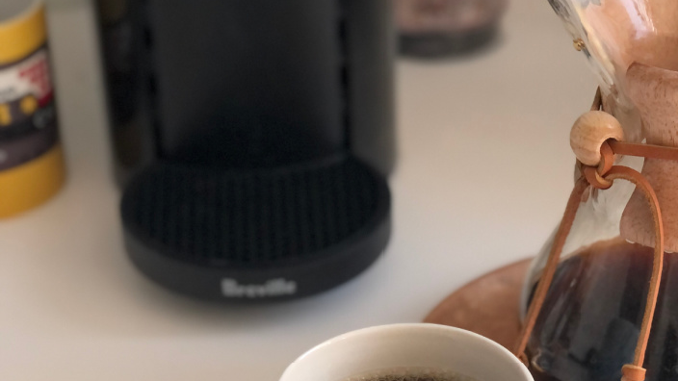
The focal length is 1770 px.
### Range to the black drip tray at column 254, row 227 in inches?
33.4 inches

### Looking at this photo, what's the depth of pixel column 293, row 99 in inches?
34.5 inches

### the depth at pixel column 13, row 65 in inches?
33.6 inches

### Check: pixel column 459, row 110 nearer than 70 inches to camera?
Yes

### How far from the black drip tray at column 254, row 227 is pixel column 13, row 65 in inches?
5.5 inches

